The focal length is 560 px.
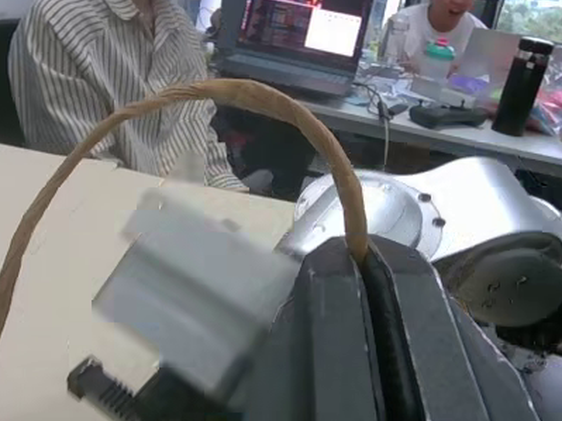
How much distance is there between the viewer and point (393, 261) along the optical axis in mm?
80

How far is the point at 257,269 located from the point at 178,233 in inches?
0.76

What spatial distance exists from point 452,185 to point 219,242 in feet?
0.41

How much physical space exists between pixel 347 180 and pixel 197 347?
1.80 inches

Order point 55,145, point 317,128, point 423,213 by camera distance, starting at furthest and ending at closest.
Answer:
point 55,145 → point 423,213 → point 317,128

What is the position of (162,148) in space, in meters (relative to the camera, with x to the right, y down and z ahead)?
(-0.204, -0.107, 0.961)

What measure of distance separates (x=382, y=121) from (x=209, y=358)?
0.98m

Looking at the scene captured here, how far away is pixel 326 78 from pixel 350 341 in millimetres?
1134

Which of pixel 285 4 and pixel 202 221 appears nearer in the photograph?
pixel 202 221

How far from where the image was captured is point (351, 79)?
1172 millimetres

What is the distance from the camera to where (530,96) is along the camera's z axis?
1.09m

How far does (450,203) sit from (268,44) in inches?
42.23

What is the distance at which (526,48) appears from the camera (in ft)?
3.44

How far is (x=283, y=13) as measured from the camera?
1175 millimetres

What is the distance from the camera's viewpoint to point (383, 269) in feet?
0.26

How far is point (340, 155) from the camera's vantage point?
9.4cm

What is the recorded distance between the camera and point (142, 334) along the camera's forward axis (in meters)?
0.11

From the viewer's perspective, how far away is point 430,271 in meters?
0.08

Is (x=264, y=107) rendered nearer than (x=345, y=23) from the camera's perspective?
Yes

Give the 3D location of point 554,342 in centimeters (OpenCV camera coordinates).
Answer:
(12.7, 6.2, 25.2)

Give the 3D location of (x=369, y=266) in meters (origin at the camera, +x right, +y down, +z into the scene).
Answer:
(0.013, 0.008, 0.082)

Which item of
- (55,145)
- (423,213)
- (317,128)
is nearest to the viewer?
(317,128)
